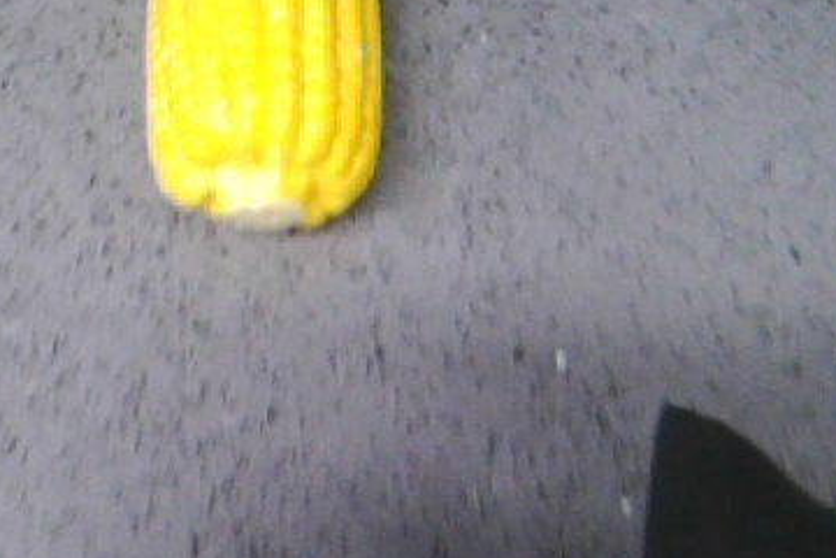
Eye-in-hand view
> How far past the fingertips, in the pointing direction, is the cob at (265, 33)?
13.3 centimetres
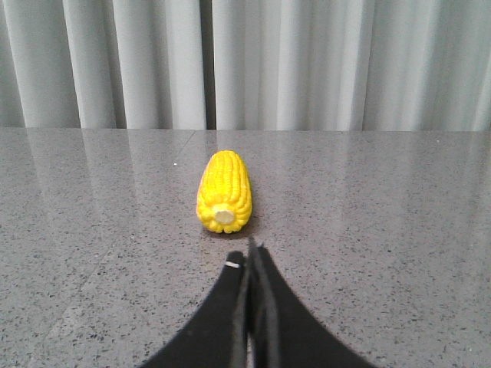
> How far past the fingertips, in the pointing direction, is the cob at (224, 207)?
19.7 centimetres
